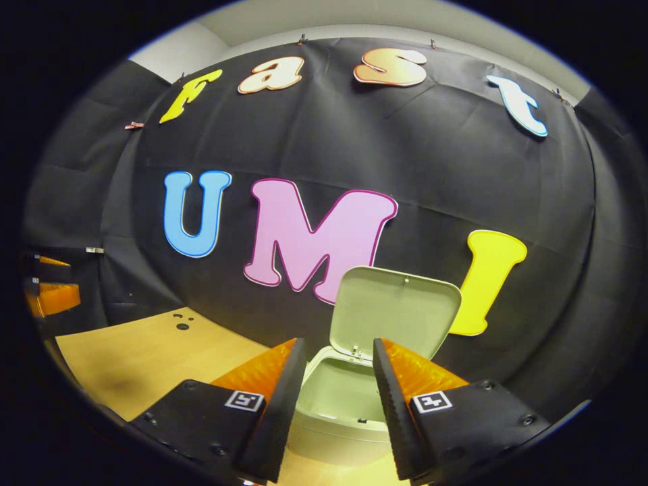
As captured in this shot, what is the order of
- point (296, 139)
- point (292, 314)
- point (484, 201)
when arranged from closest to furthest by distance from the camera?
point (484, 201)
point (296, 139)
point (292, 314)

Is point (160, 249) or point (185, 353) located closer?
point (185, 353)

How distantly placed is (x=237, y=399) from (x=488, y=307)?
52.5 centimetres

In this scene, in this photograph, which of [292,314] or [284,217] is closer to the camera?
[284,217]

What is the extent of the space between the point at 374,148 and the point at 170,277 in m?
0.861

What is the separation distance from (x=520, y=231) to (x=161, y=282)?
124.0cm

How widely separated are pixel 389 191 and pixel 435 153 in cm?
14.0

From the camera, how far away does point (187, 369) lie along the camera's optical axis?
1.403 ft

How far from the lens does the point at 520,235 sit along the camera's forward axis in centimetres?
33.0

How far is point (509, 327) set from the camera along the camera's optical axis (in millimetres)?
357

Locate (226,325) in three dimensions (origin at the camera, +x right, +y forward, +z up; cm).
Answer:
(-37.3, 71.0, -34.6)

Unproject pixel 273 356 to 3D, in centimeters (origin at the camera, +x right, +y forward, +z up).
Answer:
(-3.3, 11.6, -7.9)

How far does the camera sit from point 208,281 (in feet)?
2.082

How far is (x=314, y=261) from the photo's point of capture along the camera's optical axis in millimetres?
494

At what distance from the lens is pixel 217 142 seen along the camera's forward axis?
1.676ft

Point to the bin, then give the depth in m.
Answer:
(341, 397), 0.350 m

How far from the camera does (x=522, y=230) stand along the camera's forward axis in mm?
327

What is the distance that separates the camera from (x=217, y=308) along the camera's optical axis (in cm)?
68.1

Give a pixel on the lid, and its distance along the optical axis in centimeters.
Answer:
(395, 312), 29.1 centimeters
